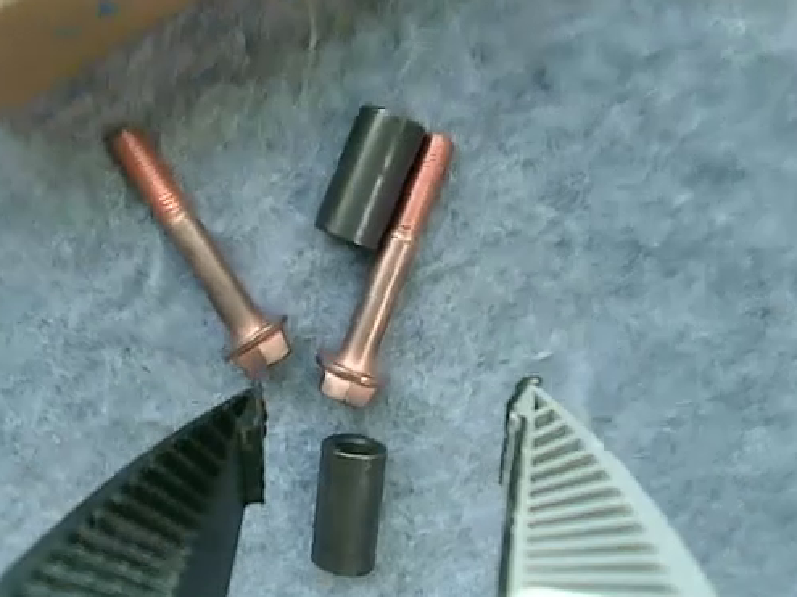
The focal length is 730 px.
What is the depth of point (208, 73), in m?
0.19
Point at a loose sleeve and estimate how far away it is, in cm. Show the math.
Pixel: (351, 504)
Opposite edges: (341, 576), (355, 435)
Size in pixels = √((355 − 341)² + (576 − 435)²) = 142 px
True size ≈ 3.7 cm
Depth = focal length × true size / size in pixels = 730 × 3.7 / 142 = 19.0 cm
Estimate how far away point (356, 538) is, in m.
0.19
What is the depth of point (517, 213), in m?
0.19
